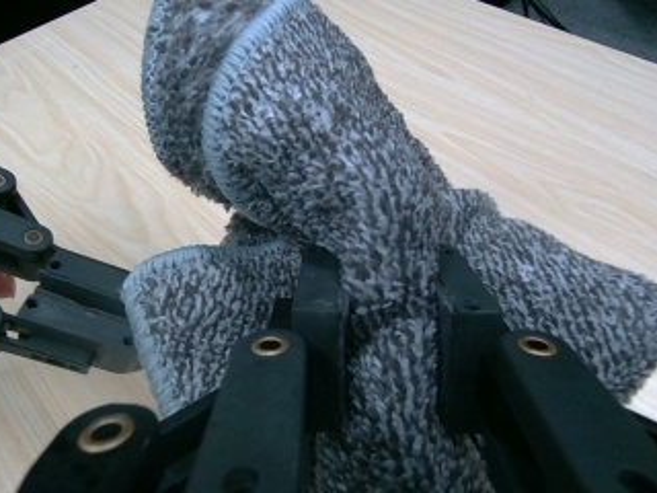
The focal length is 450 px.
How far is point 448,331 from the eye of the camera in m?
0.075

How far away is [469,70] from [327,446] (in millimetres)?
338

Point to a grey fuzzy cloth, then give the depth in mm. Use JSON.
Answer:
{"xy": [358, 175], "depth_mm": 81}

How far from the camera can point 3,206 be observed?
0.141 metres

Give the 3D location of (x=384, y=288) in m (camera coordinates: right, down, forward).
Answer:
(0.010, 0.008, 0.080)

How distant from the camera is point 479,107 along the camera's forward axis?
322 mm

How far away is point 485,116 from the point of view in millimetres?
317

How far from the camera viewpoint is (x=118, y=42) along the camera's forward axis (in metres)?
0.401

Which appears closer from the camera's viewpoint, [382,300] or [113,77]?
[382,300]

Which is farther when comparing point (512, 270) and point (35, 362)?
point (35, 362)

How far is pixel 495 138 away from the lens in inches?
11.90

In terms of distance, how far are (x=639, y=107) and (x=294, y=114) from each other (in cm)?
33.7

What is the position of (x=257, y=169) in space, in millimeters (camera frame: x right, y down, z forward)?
(-13, -14, 83)

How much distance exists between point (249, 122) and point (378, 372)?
0.163ft

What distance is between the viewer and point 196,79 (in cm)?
8.2

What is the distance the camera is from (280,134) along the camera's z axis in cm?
8.0

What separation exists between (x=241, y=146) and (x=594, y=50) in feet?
1.275

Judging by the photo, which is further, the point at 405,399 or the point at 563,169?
the point at 563,169
